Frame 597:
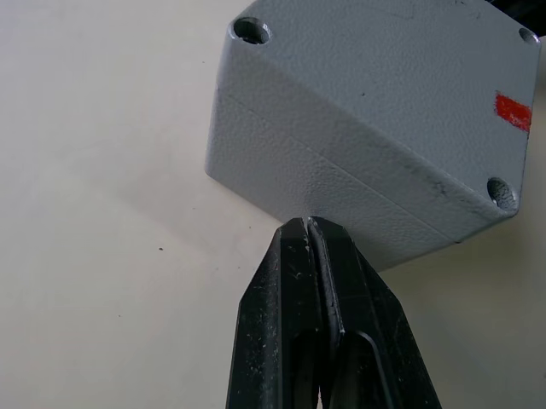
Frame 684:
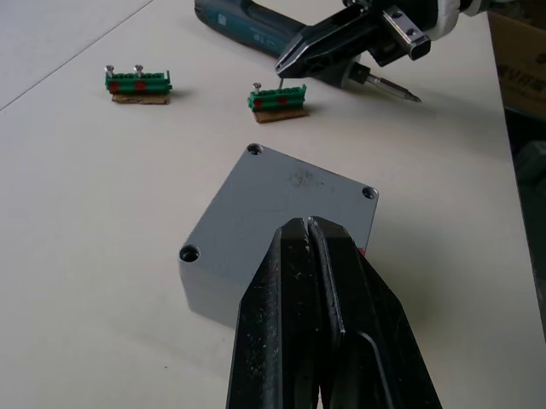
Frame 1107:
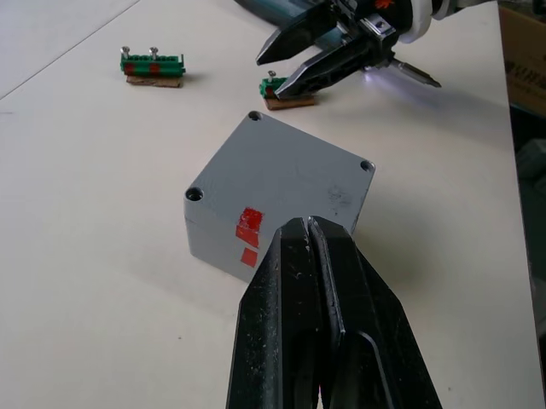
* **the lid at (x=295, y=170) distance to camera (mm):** 171
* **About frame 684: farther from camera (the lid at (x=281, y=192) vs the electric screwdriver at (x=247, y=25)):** electric screwdriver
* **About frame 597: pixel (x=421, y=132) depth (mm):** 67
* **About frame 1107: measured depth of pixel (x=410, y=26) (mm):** 231
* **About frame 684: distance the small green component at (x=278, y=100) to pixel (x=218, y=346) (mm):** 185
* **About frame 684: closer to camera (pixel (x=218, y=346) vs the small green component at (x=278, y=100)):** pixel (x=218, y=346)
